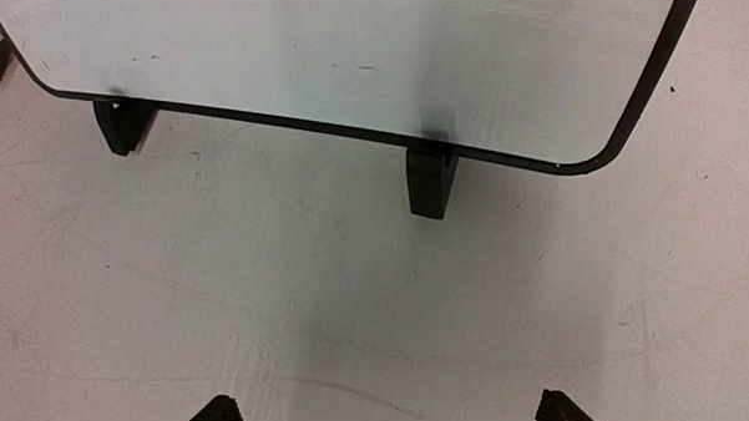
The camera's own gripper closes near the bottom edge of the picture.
> Relative to my fingertips, how far to the side is the whiteboard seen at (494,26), in mm?
26 millimeters to the right
> What forward distance along the tool axis separates the fingertips from the whiteboard, in mm?
56 millimeters
